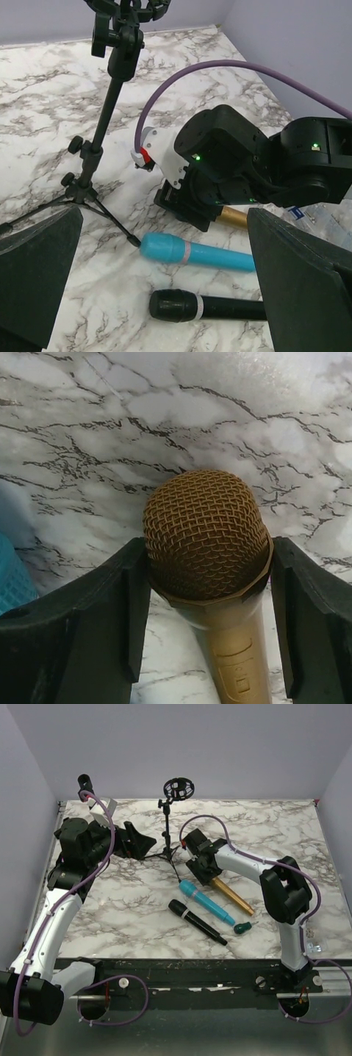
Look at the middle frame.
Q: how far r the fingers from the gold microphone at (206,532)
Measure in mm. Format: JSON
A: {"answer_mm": 36}
